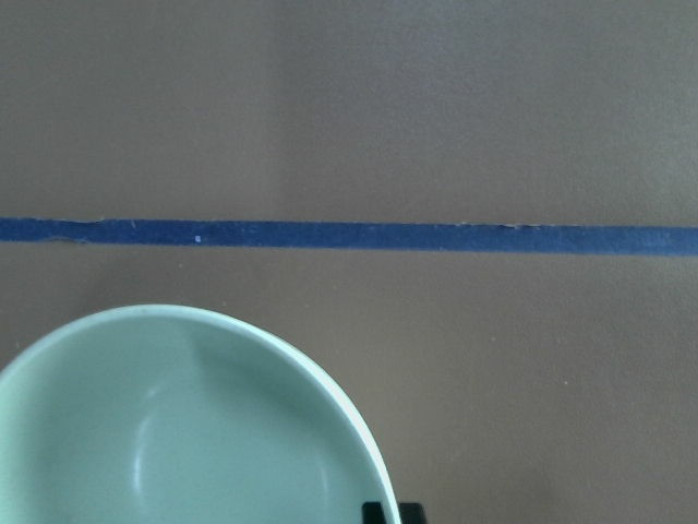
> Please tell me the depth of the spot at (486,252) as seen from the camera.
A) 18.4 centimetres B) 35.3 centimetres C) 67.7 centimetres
A) 18.4 centimetres
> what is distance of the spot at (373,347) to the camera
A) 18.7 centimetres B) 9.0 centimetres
A) 18.7 centimetres
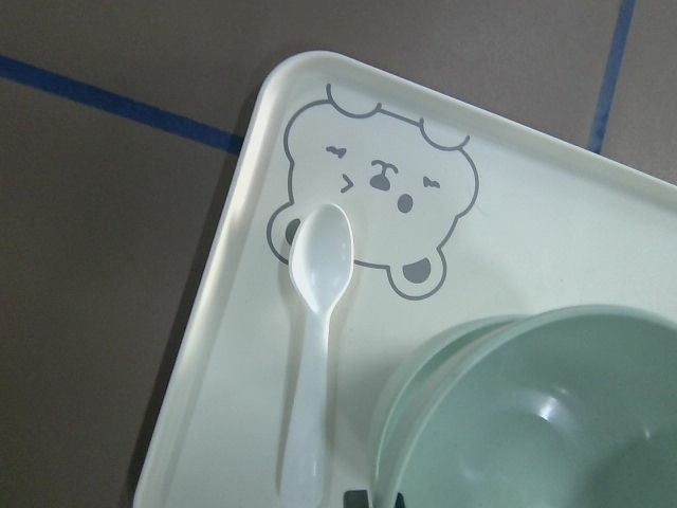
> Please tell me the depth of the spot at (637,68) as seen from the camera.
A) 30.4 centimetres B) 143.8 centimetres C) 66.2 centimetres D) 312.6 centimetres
A) 30.4 centimetres
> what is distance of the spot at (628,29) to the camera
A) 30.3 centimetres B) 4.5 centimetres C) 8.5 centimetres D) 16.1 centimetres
A) 30.3 centimetres
